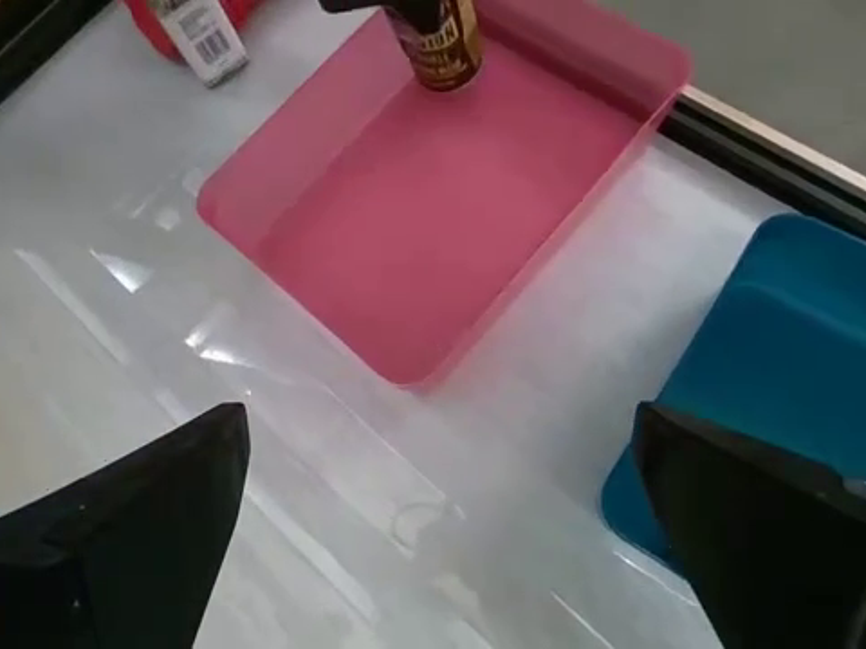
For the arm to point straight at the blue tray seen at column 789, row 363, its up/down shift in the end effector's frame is 3 in down.
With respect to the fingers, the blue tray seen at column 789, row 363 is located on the right.
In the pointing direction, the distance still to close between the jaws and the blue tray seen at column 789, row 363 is 8 in.
